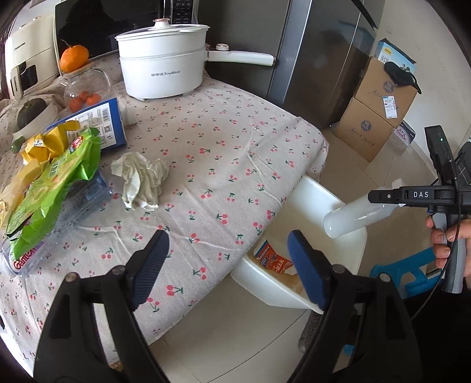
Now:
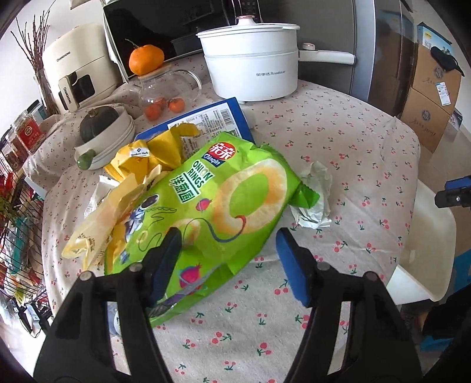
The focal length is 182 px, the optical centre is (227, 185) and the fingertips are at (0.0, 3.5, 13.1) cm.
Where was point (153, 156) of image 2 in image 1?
[45, 146]
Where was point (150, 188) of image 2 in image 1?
[44, 169]
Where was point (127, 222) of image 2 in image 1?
[25, 192]
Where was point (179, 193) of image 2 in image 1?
[50, 172]
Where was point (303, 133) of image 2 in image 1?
[175, 129]
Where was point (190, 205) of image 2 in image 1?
[50, 179]
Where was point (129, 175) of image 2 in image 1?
[33, 159]
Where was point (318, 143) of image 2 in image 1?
[185, 138]
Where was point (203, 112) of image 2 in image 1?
[90, 110]
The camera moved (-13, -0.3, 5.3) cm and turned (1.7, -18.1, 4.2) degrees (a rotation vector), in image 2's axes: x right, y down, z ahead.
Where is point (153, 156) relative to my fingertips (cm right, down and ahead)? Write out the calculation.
Same point in image 1: (45, 146)
Lens distortion: too large to triangulate
Estimated depth ~ 18.3 cm
Right of the camera ~ -8.1 cm
Down from the camera ~ -3.1 cm
From the fingertips = (right, down, depth) - fingertips = (-8.1, -3.1, 18.3) - (0.0, 3.5, 13.1) = (-8.1, -6.6, 5.2) cm
Would closing now pinch that exact spot? no
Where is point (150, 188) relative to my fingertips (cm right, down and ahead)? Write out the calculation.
Same point in image 1: (44, 169)
Lens distortion: too large to triangulate
Estimated depth ~ 17.8 cm
Right of the camera ~ -8.1 cm
Down from the camera ~ 0.3 cm
From the fingertips = (right, down, depth) - fingertips = (-8.1, 0.3, 17.8) - (0.0, 3.5, 13.1) = (-8.1, -3.2, 4.7) cm
Would closing now pinch that exact spot? no
